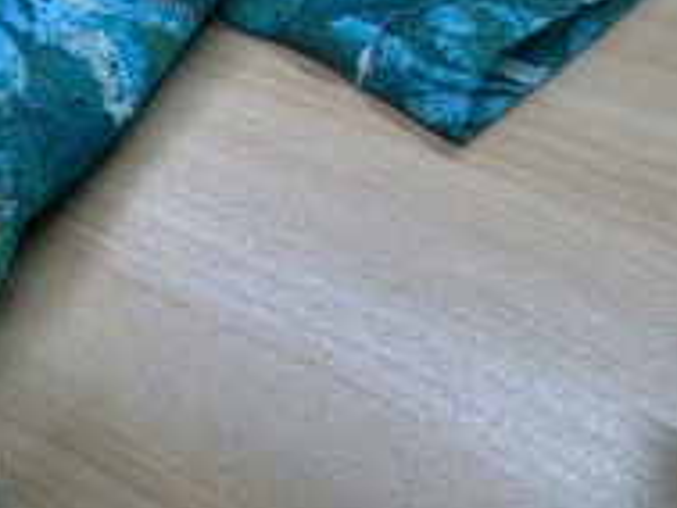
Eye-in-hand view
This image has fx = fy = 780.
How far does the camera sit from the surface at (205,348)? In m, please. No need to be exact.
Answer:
Around 0.11 m.
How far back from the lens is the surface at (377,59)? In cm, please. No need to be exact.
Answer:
Around 13 cm.
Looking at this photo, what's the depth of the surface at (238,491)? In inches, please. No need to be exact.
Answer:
Around 4 in.
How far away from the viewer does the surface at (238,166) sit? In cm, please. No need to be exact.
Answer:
Around 12 cm.
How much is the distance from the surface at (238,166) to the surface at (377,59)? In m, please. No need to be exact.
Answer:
Around 0.03 m.
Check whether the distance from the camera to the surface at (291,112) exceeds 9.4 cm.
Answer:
Yes.
